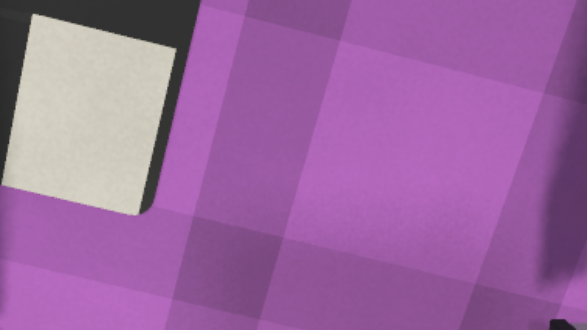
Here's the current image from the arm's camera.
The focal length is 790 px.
From the camera, how far is the card @ x=8, y=25 (m)? Round it. Number only.
0.11
In this photo, does point x=530, y=27 lie less than 0.23 metres from the point the shot was taken from? Reply YES or NO.
YES
distance point x=530, y=27 and the card @ x=8, y=25
Report lengths in m. Round it. Number only.
0.08
